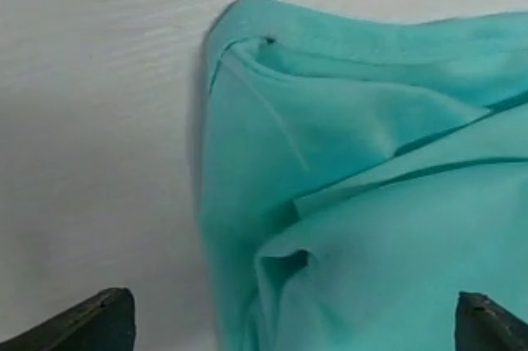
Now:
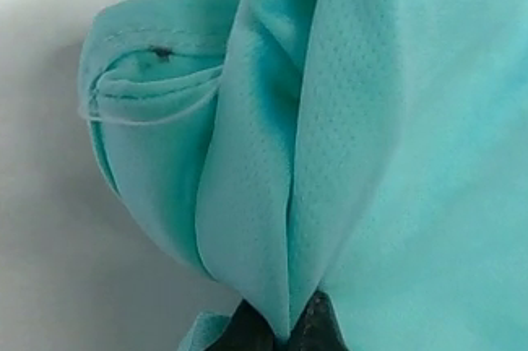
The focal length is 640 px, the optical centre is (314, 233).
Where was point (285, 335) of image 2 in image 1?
on the gripper
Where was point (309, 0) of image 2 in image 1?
moved
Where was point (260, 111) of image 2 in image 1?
moved
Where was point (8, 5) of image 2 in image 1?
out of view
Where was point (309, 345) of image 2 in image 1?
on the gripper
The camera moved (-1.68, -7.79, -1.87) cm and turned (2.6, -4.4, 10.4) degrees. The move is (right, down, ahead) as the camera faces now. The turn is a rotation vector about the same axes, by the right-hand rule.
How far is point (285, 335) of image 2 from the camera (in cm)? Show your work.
Same point in image 1: it moves with the camera, so can't triangulate
Depth: about 11.2 cm
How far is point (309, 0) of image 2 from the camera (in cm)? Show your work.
Same point in image 1: it moved, so can't triangulate
Depth: about 12.1 cm
